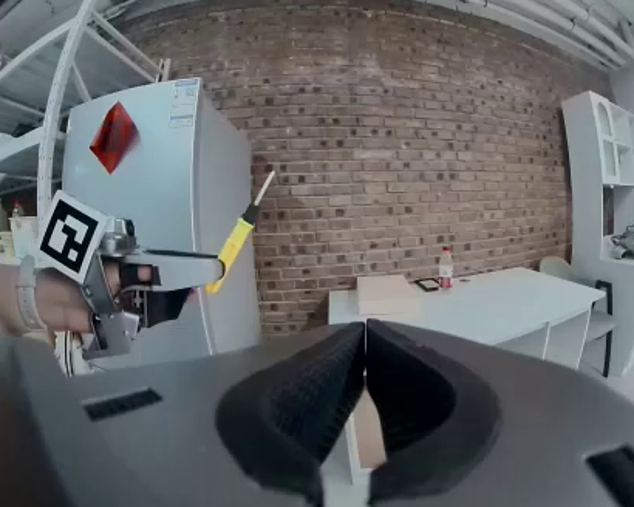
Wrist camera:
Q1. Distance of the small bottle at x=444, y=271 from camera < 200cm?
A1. yes

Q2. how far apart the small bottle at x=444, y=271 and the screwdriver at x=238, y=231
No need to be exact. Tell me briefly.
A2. Around 97cm, point to point.

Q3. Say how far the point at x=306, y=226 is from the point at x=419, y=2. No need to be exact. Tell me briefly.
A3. About 163cm, straight-line.

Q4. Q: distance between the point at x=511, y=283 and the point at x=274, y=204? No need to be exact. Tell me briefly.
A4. approx 129cm

